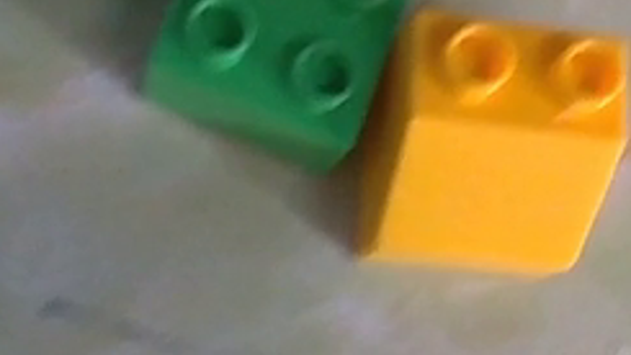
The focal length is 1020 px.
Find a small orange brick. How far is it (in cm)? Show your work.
Location: (495, 137)
Edges: (369, 129), (616, 167)
Size in pixels = √((616 - 369)² + (167 - 129)²) = 250 px
Actual size ≈ 3.6 cm
Distance from the camera = focal length × actual size / size in pixels = 1020 × 3.6 / 250 = 14.7 cm
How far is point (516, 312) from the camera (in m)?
0.167
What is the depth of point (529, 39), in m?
0.142
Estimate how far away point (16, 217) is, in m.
0.154
